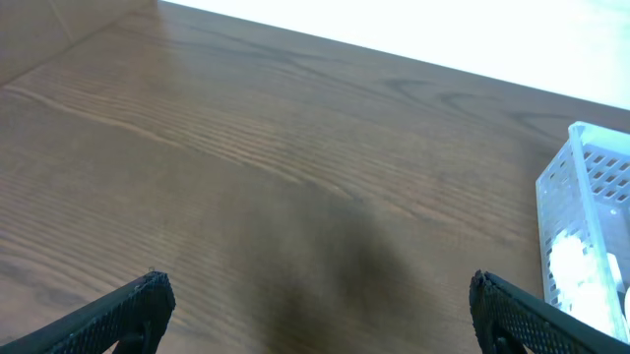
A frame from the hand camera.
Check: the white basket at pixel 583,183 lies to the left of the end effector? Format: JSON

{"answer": false}

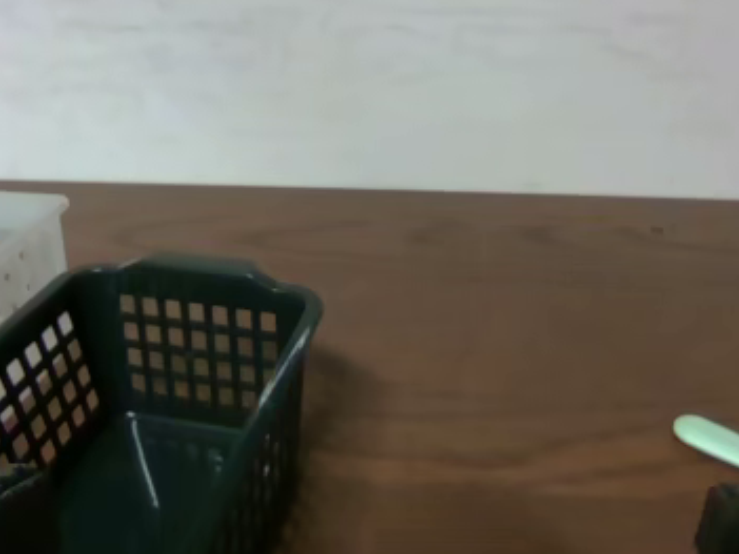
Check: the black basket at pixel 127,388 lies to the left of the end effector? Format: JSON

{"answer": true}

